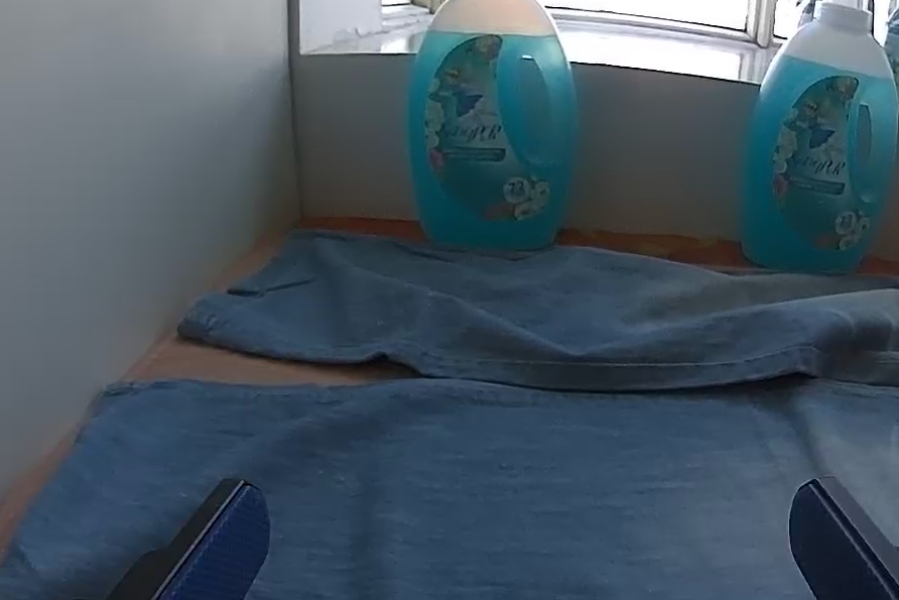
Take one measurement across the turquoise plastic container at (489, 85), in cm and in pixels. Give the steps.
Actual span: about 16.3 cm
Opposite edges: (407, 107), (575, 107)
Span in the image = 575 - 407 = 168 px
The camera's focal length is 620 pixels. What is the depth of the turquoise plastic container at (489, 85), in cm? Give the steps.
Distance = focal length * actual span / span in the image = 620 * 16.3 / 168 = 60.2 cm
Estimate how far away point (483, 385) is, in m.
0.387
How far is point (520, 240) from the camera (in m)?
0.618
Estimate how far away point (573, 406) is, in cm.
37.3
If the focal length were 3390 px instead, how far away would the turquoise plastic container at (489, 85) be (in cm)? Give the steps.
Distance = focal length * actual span / span in the image = 3390 * 16.3 / 168 = 328.9 cm
